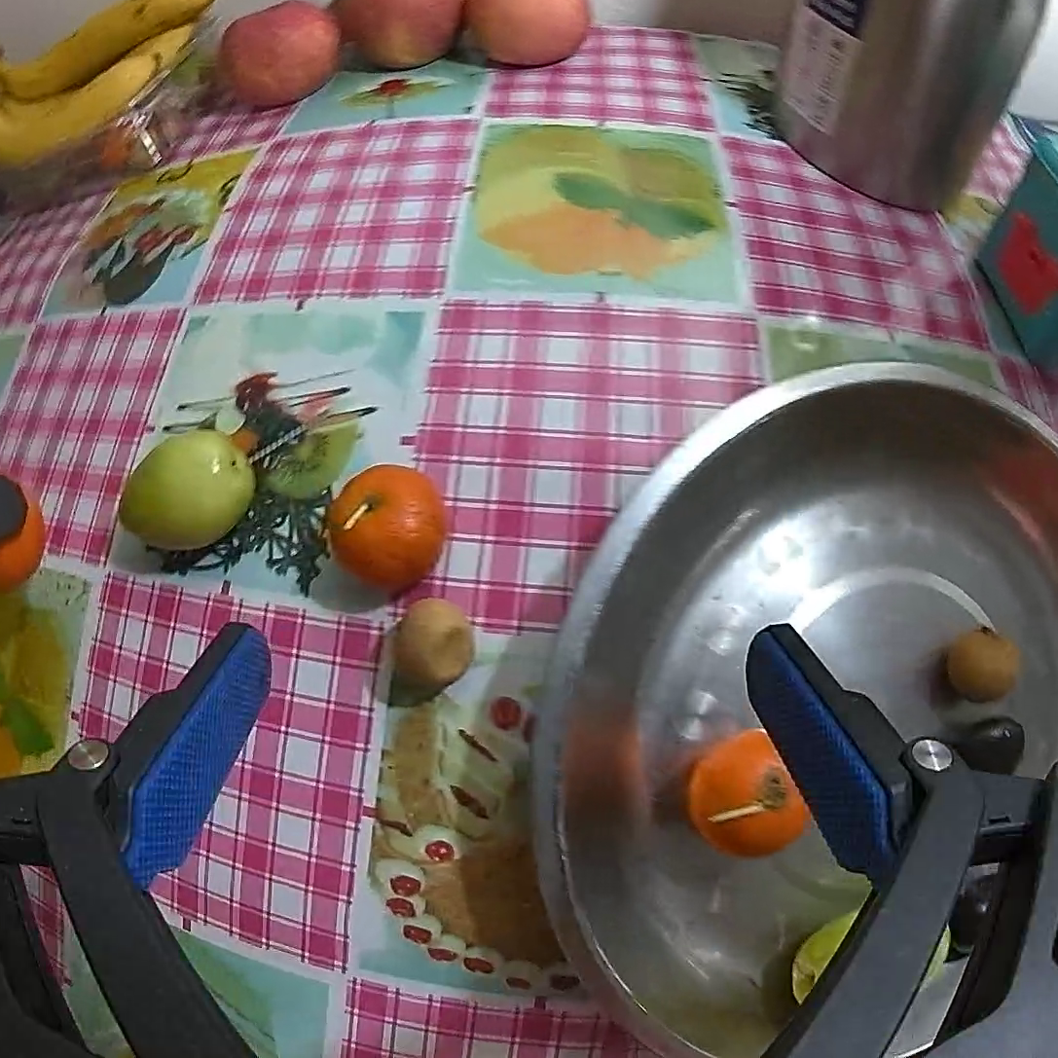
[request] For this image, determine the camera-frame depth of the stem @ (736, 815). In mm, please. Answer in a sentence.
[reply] The stem @ (736, 815) lies at roughly 122 millimetres from the camera.
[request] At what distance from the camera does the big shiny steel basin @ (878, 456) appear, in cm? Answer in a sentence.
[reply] Seen from the camera, the big shiny steel basin @ (878, 456) lies at a depth of 17.7 centimetres.
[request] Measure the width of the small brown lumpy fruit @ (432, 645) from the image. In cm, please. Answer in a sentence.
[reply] The estimated width of the small brown lumpy fruit @ (432, 645) is 2.3 centimetres.
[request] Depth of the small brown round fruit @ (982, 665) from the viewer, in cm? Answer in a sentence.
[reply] The distance from the camera to the small brown round fruit @ (982, 665) is 13.5 centimetres.
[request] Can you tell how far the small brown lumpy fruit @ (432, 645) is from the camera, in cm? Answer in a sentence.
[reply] The small brown lumpy fruit @ (432, 645) is at a depth of 15.7 centimetres.
